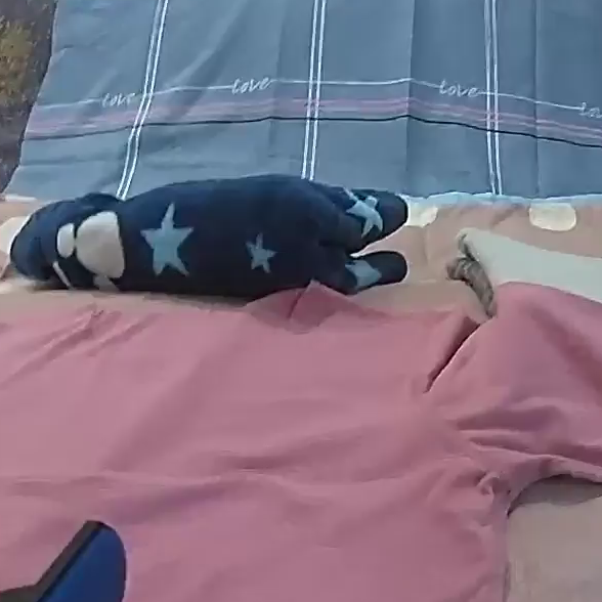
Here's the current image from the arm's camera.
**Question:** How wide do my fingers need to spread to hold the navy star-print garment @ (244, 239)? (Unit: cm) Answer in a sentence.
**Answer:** To fit around the navy star-print garment @ (244, 239), the fingers should spread 9.4 cm.

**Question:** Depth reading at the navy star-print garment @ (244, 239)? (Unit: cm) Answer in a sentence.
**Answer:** The camera sees the navy star-print garment @ (244, 239) at a depth of 45.8 cm.

